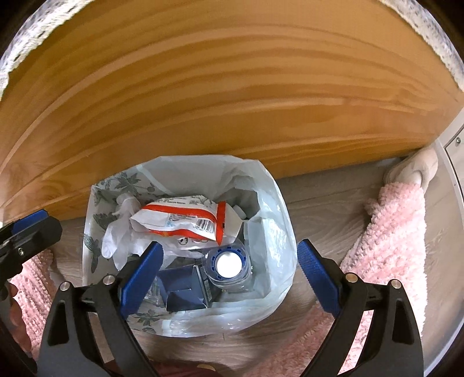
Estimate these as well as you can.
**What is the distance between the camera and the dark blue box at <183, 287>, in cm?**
Looks like 19.8 centimetres.

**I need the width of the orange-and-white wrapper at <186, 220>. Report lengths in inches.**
It's about 2.3 inches across.

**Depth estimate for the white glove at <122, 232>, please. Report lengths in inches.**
The white glove at <122, 232> sits about 8.8 inches away.

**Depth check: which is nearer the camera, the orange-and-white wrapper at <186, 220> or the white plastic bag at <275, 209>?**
Closer: the white plastic bag

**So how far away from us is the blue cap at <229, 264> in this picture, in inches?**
Close to 9.6 inches.

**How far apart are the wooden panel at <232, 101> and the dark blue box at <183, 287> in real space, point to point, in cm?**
Best guess: 21.8 centimetres.

